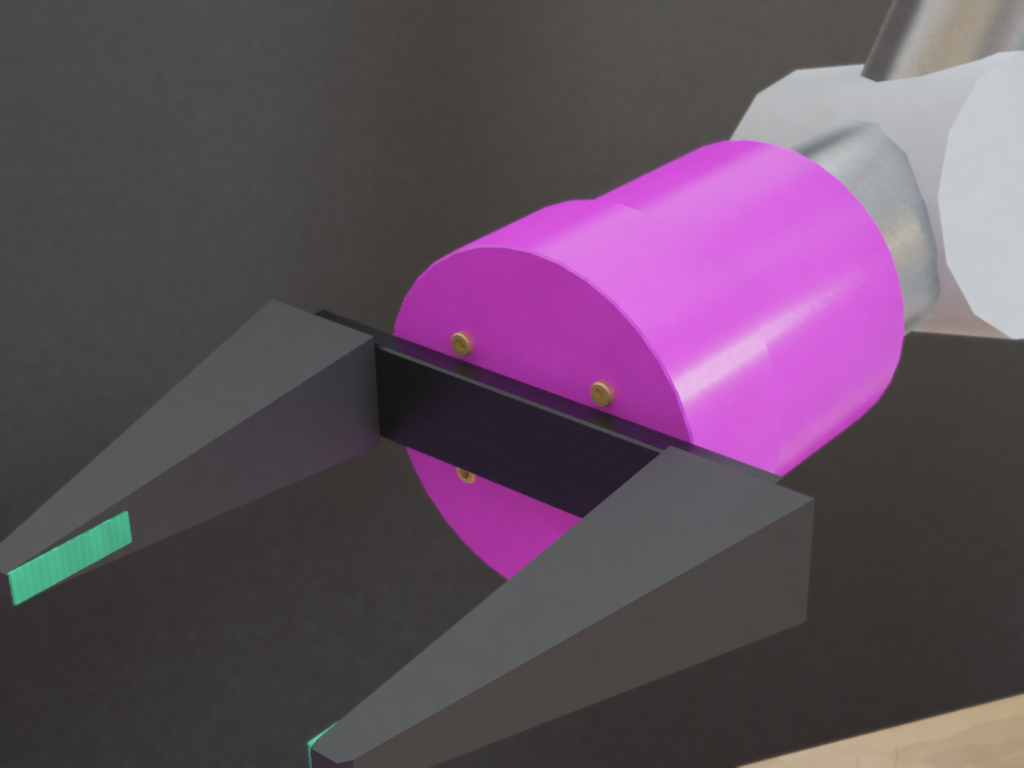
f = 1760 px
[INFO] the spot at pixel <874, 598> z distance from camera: 76.3cm
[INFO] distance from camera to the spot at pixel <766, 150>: 37.4cm
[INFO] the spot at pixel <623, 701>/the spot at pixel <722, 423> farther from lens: the spot at pixel <623, 701>
